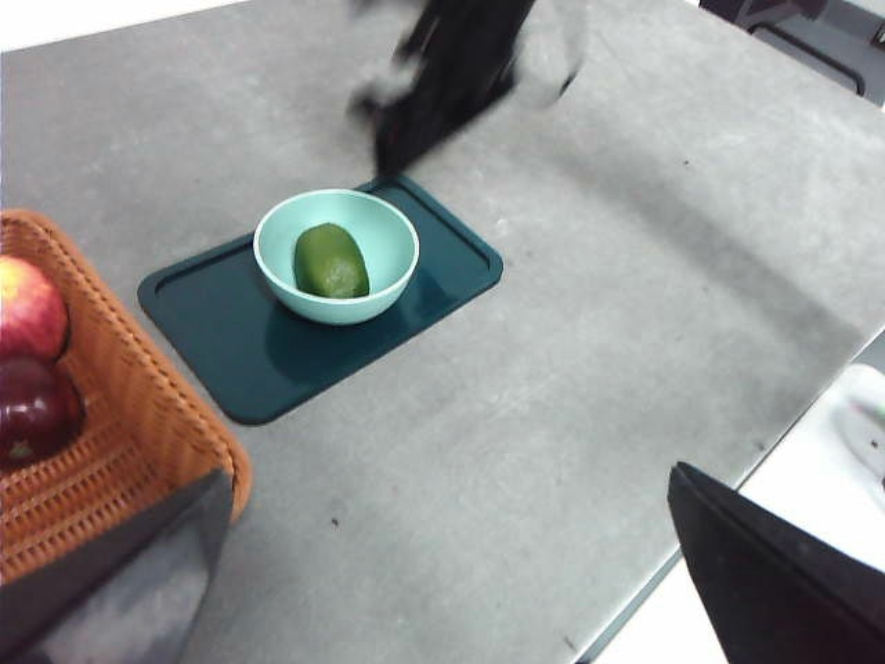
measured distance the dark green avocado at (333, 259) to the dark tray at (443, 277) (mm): 108
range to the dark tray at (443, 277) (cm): 54
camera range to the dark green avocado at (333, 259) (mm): 468
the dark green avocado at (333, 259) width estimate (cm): 5
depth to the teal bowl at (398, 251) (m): 0.50
